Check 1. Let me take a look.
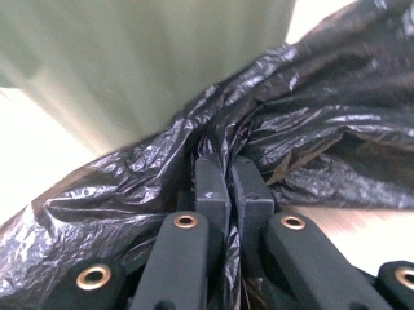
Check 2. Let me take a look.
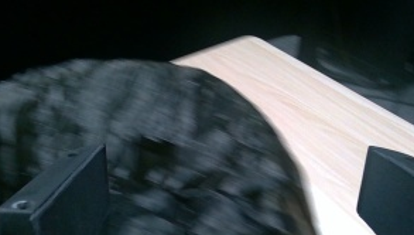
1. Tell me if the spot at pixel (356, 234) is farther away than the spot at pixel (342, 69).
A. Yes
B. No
B
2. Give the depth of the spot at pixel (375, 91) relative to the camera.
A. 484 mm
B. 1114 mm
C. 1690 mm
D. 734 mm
C
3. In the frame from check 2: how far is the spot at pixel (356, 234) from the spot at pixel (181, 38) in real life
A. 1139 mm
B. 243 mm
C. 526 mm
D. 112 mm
A
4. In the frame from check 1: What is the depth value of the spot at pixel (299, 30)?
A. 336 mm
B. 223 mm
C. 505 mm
B
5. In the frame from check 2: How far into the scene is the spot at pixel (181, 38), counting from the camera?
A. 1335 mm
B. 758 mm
A
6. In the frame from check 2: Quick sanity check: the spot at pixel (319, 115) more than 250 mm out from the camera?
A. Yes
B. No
A
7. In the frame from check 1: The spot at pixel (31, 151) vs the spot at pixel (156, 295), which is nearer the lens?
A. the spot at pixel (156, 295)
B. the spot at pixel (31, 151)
A
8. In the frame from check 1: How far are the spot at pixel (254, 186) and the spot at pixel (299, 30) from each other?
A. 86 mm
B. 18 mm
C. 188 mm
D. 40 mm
C
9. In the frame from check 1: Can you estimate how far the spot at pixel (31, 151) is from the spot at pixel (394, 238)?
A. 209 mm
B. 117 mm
A
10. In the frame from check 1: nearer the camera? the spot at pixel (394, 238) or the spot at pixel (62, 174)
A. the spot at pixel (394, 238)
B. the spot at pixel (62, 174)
A
